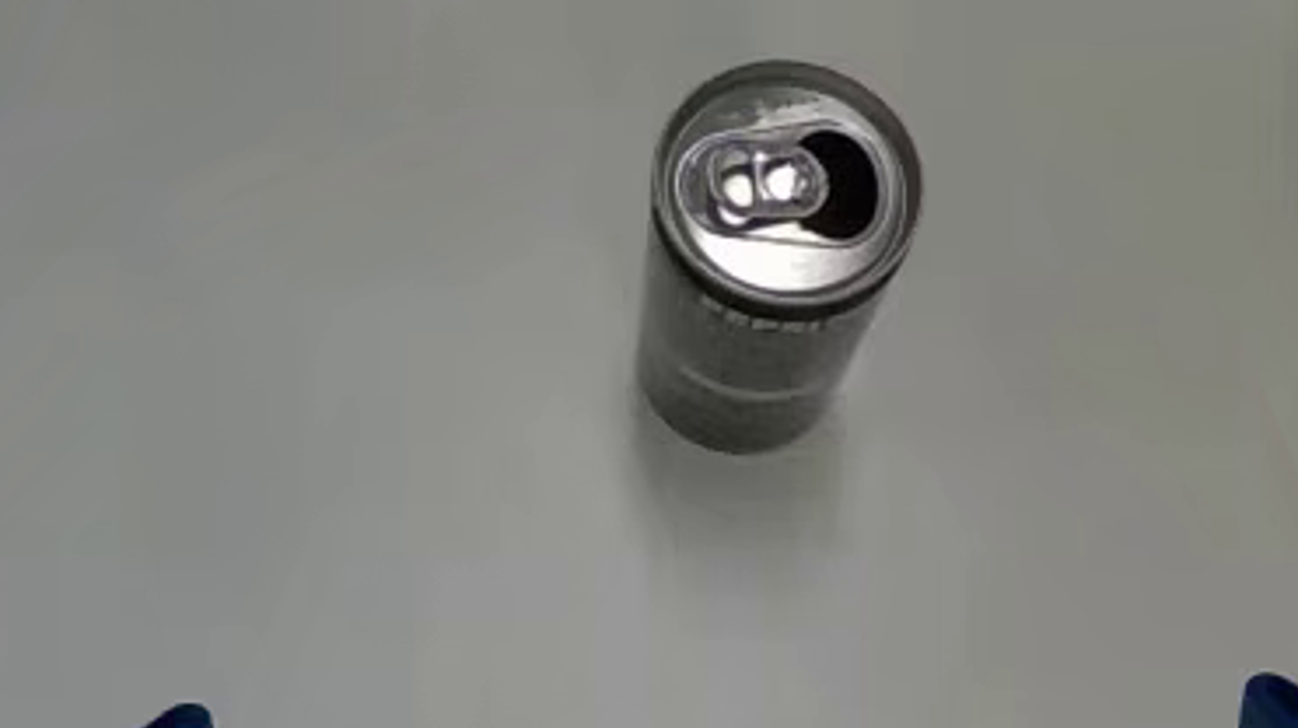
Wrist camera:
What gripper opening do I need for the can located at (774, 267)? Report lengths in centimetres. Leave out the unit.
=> 4.7
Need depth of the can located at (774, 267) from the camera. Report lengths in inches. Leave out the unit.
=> 10.1
